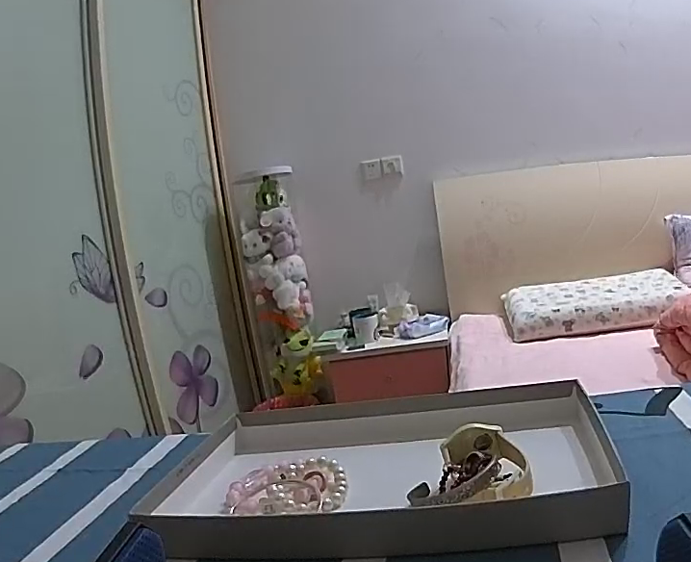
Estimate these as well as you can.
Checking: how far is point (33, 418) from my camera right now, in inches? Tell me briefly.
Looking through the camera, point (33, 418) is about 49.3 inches away.

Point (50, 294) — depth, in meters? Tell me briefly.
In camera coordinates, point (50, 294) has a depth of 1.403 meters.

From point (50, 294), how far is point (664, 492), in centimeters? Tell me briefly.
Measured in 3D, the distance from point (50, 294) to point (664, 492) is 145.3 centimeters.

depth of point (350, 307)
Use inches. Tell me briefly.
The z-distance from the camera to point (350, 307) is 98.1 inches.

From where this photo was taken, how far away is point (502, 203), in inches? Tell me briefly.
Point (502, 203) has a depth from the camera of 89.3 inches.

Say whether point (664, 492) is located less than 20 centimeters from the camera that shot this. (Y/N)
N.

